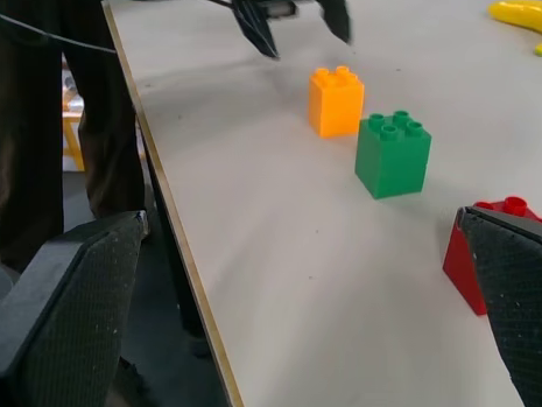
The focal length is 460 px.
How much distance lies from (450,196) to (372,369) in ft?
0.43

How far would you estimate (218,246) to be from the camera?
243mm

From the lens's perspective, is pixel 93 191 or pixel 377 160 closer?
pixel 377 160

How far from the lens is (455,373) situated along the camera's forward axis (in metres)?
0.18

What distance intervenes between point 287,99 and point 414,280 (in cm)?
21.2

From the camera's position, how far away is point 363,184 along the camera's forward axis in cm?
28.4

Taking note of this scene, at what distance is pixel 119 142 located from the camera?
3.741ft

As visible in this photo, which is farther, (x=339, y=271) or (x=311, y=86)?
(x=311, y=86)

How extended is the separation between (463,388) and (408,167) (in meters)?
0.13

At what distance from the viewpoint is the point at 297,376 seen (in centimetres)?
18.1

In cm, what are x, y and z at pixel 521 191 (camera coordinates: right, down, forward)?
(15.0, -0.7, 26.9)

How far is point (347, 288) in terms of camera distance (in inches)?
8.48

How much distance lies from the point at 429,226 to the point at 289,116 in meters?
0.15

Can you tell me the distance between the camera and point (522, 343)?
0.08 meters

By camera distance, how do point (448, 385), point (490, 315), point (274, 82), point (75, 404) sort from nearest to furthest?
1. point (75, 404)
2. point (490, 315)
3. point (448, 385)
4. point (274, 82)

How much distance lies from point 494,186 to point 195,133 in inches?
8.25

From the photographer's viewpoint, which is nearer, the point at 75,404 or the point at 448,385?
the point at 75,404

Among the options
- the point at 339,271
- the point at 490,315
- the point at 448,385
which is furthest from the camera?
the point at 339,271

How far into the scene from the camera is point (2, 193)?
1029 mm

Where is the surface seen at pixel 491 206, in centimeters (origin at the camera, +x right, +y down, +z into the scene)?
(9.8, 0.1, 20.0)

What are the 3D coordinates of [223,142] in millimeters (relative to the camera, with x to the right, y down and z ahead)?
(-35, -44, 332)

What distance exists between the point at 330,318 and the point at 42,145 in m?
0.99

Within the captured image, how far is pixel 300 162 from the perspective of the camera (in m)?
0.31
